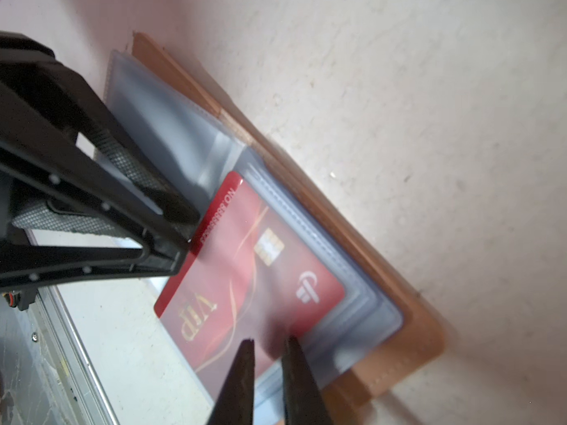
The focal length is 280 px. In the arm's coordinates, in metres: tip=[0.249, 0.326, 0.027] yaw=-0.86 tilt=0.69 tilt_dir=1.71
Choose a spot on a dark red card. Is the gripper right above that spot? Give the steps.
Dark red card: at (244, 275)
Where the gripper would land: (275, 344)
Offset right in the image ≈ -0.013 m
Offset up in the image ≈ 0.022 m
Image right, in the arm's axes = (cos(yaw), sin(yaw)) = (cos(-0.86), sin(-0.86)) = (0.652, -0.758)
Image up, in the arm's axes = (-sin(yaw), cos(yaw)) = (0.758, 0.652)
Move = offset right × image right + offset up × image up = -0.013 × (0.652, -0.758) + 0.022 × (0.758, 0.652) = (0.008, 0.024) m
Goal = tip + move = (0.249, 0.326) + (0.008, 0.024) = (0.257, 0.350) m
Distance to move = √(0.008² + 0.024²) = 0.025 m
Lined up (within 0.02 m)? 0.025 ≥ 0.02, so no
